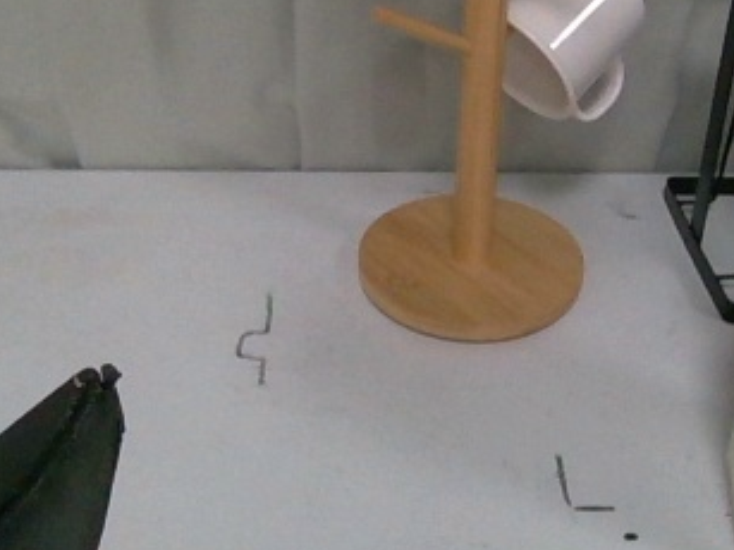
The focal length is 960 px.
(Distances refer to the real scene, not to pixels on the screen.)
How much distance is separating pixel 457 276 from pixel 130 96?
0.23 m

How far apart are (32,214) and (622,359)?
35.9 cm

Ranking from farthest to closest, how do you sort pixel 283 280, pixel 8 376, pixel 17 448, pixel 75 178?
pixel 75 178
pixel 283 280
pixel 8 376
pixel 17 448

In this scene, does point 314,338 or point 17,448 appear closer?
point 17,448

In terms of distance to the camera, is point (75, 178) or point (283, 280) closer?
point (283, 280)

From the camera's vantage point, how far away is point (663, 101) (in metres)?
0.58

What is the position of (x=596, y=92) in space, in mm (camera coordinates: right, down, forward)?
(125, -100, 510)

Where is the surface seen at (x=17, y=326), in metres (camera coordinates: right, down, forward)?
(-0.182, 0.026, 0.510)

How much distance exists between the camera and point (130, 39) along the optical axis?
0.55 m

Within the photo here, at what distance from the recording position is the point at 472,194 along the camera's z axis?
0.50 meters

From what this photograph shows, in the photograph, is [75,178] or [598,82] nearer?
[598,82]

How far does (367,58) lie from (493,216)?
0.12 meters

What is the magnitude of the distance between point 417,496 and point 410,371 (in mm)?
76

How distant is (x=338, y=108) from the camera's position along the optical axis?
582 mm

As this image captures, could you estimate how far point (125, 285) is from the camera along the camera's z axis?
0.53 meters

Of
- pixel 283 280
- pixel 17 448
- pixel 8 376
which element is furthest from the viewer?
pixel 283 280

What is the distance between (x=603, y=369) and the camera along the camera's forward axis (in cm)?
47.8

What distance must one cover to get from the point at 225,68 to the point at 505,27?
19.3cm

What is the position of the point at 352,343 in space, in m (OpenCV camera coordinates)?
(-0.007, 0.034, 0.496)

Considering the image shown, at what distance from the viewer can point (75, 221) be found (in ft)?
1.92

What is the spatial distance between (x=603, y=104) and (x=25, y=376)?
329mm

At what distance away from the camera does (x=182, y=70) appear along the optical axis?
567mm

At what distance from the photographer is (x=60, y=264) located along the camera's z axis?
1.807 ft
